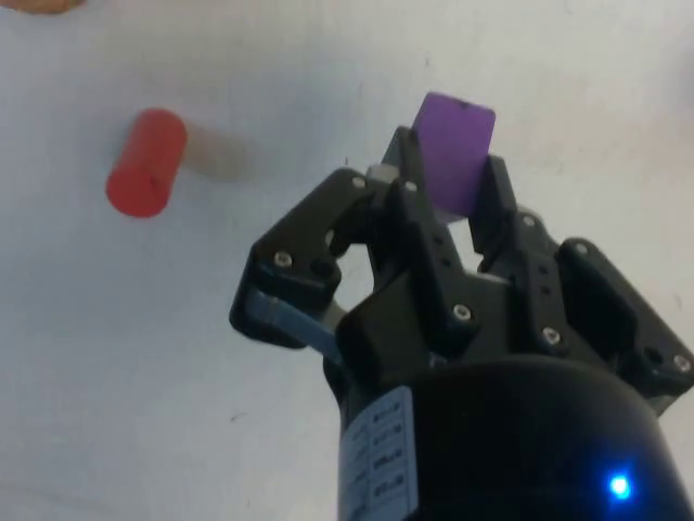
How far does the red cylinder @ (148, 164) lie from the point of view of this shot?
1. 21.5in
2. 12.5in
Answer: 2
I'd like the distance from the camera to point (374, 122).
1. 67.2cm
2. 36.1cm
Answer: 2
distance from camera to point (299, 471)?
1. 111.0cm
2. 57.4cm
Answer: 2
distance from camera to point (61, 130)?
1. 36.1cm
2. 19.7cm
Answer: 1
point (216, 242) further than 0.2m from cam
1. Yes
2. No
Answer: 1
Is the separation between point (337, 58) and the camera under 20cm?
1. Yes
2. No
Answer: 2
